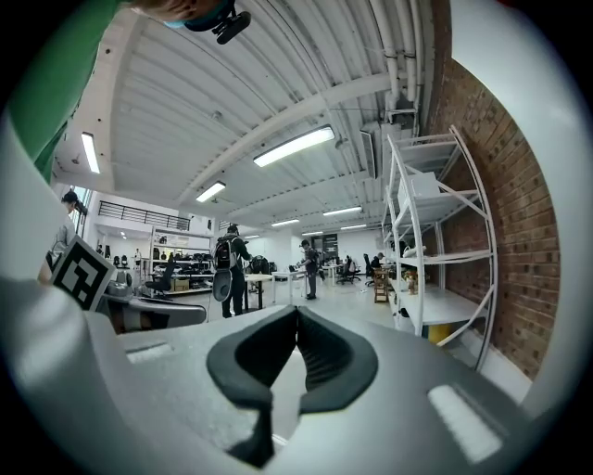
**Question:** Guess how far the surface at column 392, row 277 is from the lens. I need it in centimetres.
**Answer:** About 230.7 cm

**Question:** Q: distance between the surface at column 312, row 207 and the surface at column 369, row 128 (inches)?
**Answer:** About 135.6 in

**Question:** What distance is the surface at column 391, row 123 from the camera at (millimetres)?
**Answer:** About 1201 mm

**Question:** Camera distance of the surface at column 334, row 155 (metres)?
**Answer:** About 2.348 m

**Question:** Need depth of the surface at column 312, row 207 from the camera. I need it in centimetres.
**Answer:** About 484.8 cm

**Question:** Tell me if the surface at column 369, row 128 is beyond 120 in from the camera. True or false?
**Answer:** False

